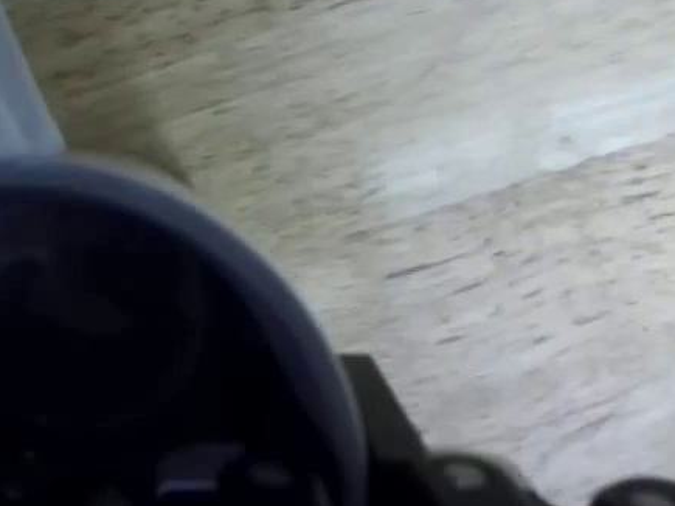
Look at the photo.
The spot at pixel (x=276, y=33): less than 500 millimeters from camera? True or false? -> True.
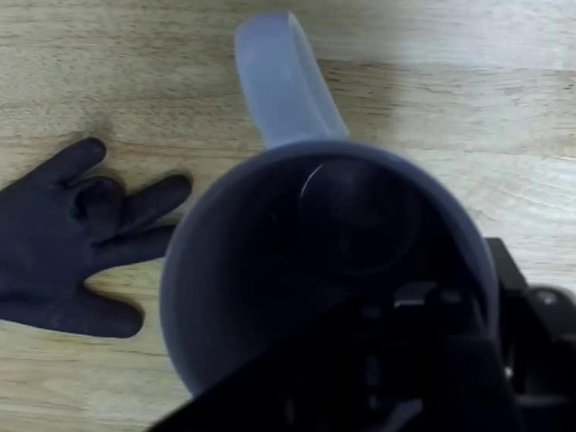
The black glove @ (x=37, y=260): less than 700 millimeters from camera? True or false? -> True.
